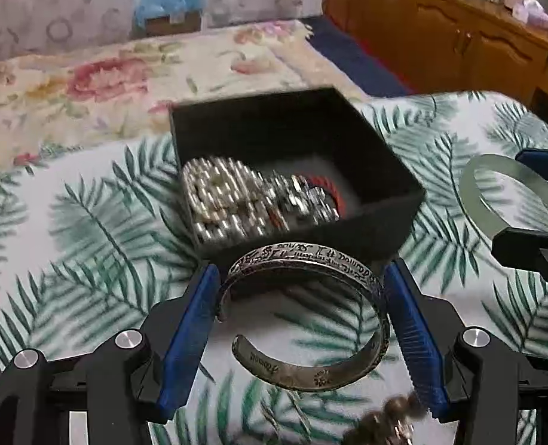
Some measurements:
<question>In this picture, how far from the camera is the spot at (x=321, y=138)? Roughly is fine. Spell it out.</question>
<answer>Two hundred eighty-nine millimetres</answer>
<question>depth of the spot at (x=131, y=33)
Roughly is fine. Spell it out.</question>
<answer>One thousand seven hundred eleven millimetres</answer>
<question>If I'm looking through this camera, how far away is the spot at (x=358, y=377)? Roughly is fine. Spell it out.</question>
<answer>One hundred twenty-four millimetres</answer>
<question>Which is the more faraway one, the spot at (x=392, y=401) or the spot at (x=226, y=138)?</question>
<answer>The spot at (x=226, y=138)</answer>
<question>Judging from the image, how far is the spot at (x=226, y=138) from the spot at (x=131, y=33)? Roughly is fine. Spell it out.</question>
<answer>One thousand eight hundred eighty-five millimetres</answer>
